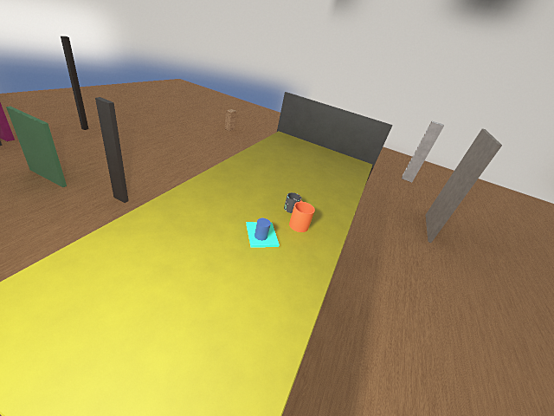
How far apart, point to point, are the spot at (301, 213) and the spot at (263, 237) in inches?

5.7

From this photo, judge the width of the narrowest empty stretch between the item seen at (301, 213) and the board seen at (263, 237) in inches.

2.4

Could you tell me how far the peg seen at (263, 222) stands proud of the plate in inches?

2.1

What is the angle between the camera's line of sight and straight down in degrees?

56

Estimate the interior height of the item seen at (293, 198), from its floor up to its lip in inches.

1.9

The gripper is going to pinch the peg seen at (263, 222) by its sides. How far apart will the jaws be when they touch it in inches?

1.6

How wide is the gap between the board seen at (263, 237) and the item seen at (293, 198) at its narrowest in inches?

4.1

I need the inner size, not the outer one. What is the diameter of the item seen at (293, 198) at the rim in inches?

1.8

